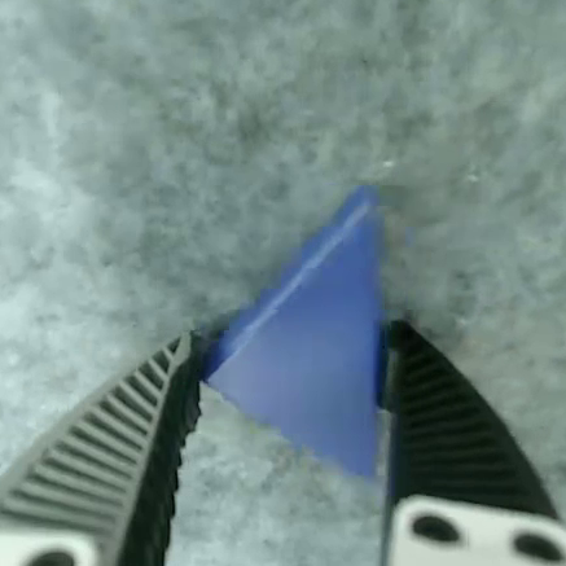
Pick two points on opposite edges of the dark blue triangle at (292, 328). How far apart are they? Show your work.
Actual size ~ 2.8 cm
Edges: (228, 327), (380, 331)
Size in the image = sqrt((380 - 228)**2 + (331 - 327)**2) = 152 px
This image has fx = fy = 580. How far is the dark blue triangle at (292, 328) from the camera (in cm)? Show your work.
Distance from the camera = focal length * actual size / size in the image = 580 * 2.8 / 152 = 10.7 cm
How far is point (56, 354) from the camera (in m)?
0.117
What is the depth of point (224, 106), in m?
0.095
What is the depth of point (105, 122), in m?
0.096
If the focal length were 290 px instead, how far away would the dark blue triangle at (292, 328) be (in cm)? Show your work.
Distance from the camera = focal length * actual size / size in the image = 290 * 2.8 / 152 = 5.3 cm
